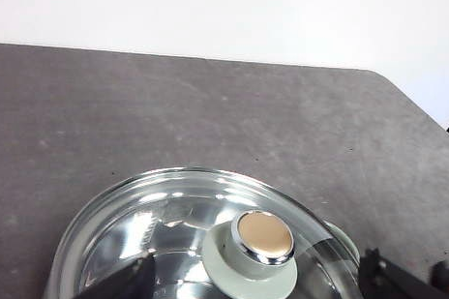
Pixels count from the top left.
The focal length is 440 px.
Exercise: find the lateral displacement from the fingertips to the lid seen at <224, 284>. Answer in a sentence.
The lateral shift required before the jaws line up with the lid seen at <224, 284> is 2.2 cm to the left.
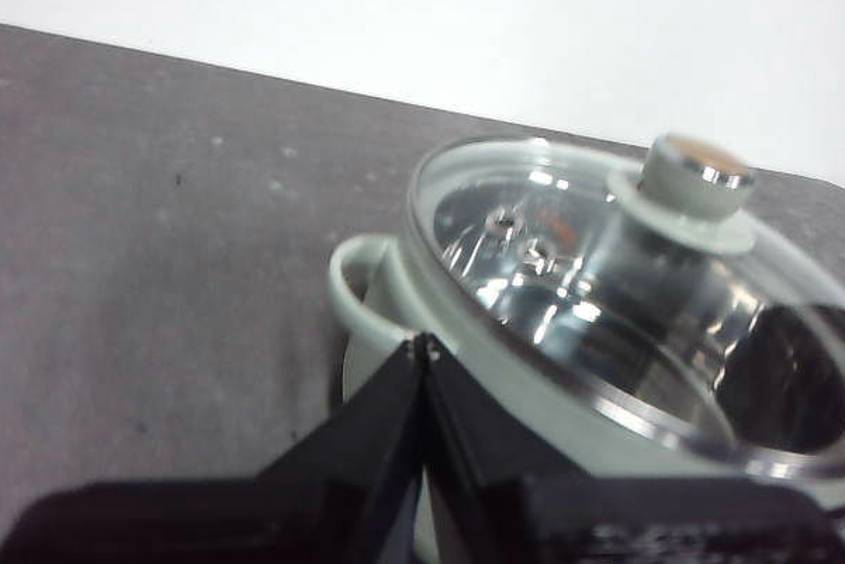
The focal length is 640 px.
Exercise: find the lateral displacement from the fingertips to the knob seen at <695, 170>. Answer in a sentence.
The lateral shift required before the jaws line up with the knob seen at <695, 170> is 11.5 cm to the right.
